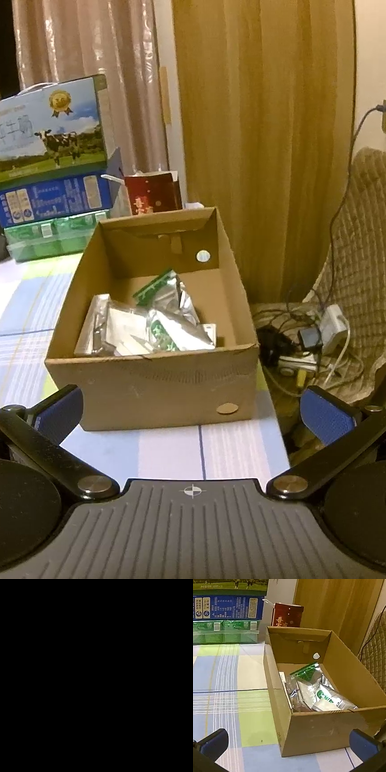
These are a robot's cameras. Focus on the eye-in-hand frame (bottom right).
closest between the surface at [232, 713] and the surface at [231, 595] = The surface at [232, 713].
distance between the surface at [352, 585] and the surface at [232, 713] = 786 mm.
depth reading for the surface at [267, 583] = 521 mm.
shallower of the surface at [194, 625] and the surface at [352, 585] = The surface at [194, 625].
